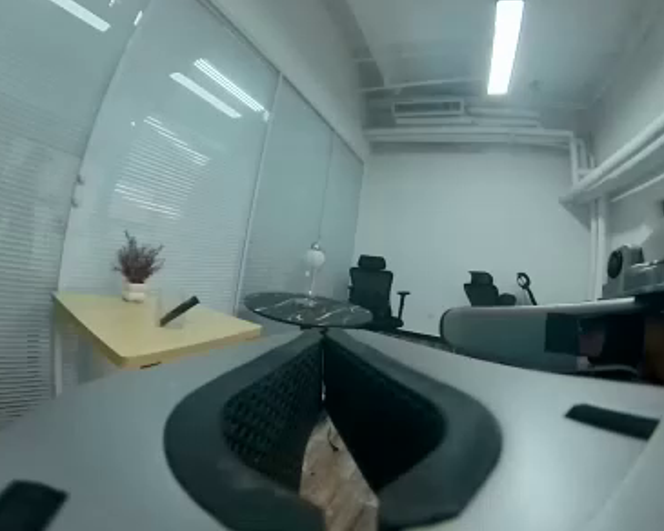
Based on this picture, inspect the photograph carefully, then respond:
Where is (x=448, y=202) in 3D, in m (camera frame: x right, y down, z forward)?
(1.504, -0.754, 3.312)

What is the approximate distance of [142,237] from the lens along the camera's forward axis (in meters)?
1.176

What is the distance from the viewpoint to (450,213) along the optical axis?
3307 millimetres

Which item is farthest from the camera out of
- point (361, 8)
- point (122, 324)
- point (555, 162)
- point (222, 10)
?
point (555, 162)

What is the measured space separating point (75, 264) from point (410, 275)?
3298 mm

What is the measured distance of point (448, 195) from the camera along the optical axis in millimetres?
3308

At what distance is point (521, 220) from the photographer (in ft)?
9.839

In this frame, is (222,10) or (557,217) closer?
(222,10)

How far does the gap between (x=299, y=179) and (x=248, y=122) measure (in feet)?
2.456

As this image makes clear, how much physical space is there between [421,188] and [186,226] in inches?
116.67

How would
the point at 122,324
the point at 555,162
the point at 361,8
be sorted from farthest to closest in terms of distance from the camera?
the point at 555,162
the point at 361,8
the point at 122,324

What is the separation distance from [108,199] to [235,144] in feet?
2.805

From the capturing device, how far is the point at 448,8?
5.401ft

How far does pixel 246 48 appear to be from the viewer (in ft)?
4.560

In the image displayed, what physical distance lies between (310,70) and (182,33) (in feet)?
4.365

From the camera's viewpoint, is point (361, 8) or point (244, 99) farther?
point (361, 8)

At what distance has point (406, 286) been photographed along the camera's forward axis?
3.509 meters

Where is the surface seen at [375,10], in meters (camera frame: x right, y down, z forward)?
(0.447, -2.355, 1.834)

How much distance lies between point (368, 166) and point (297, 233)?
1899 millimetres

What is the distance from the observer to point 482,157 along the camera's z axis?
3135mm

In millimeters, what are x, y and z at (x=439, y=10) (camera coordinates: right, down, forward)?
(1031, -2237, 1691)

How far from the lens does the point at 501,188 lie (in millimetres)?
3071

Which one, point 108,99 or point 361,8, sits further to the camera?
point 361,8
